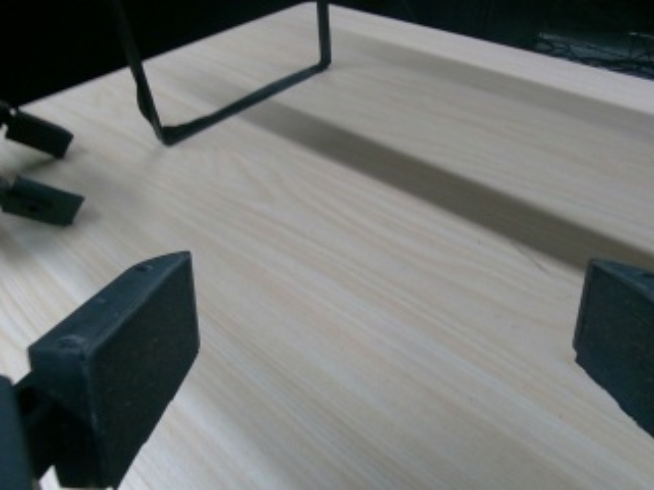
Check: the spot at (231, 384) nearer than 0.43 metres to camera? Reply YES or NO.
YES

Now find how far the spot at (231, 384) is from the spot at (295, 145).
approximately 0.210 metres

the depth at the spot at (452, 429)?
approximately 0.190 metres

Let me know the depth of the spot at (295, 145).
approximately 0.360 metres

